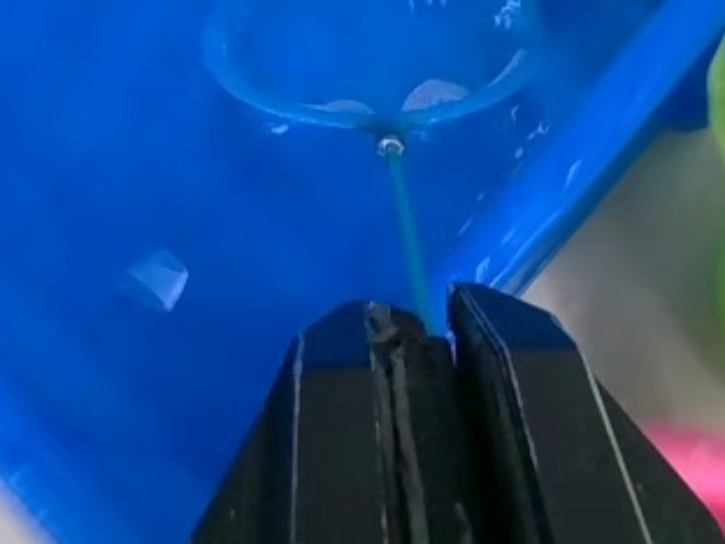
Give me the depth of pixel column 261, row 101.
approx. 204 mm
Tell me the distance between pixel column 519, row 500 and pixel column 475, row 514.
approx. 5 mm
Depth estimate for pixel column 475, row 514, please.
approx. 67 mm
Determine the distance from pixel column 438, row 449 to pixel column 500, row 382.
approx. 7 mm
